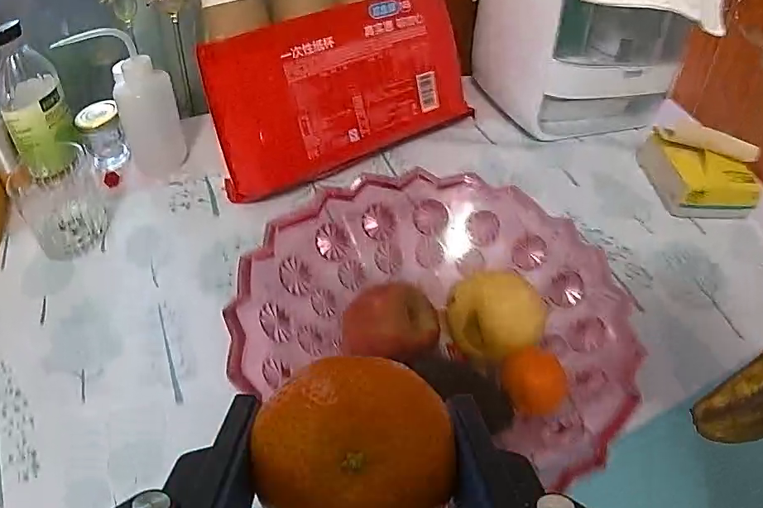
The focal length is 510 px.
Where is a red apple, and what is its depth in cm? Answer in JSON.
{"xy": [391, 319], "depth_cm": 32.8}
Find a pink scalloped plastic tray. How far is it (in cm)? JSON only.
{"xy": [424, 230], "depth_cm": 41.2}
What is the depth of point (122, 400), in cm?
35.1
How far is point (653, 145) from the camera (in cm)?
49.7
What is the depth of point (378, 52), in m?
0.456
